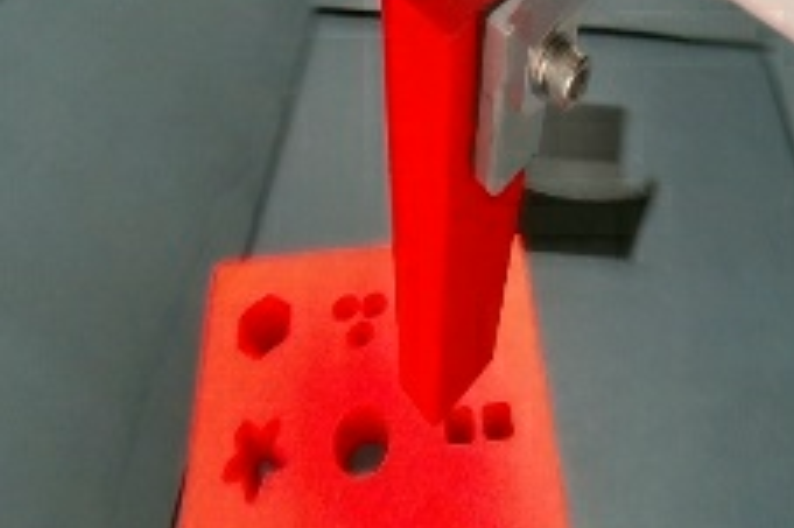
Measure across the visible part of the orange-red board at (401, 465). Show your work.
True size ~ 22.9 cm
Opposite edges: (190, 465), (557, 465)
Size in the image = 557 - 190 = 367 px
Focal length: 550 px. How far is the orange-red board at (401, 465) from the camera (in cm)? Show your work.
Depth = focal length * true size / size in the image = 550 * 22.9 / 367 = 34.3 cm
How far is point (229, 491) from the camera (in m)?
0.332
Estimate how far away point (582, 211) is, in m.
0.435
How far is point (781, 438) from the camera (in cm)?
40.0
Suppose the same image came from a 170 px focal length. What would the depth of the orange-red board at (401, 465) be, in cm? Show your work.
Depth = focal length * true size / size in the image = 170 * 22.9 / 367 = 10.6 cm
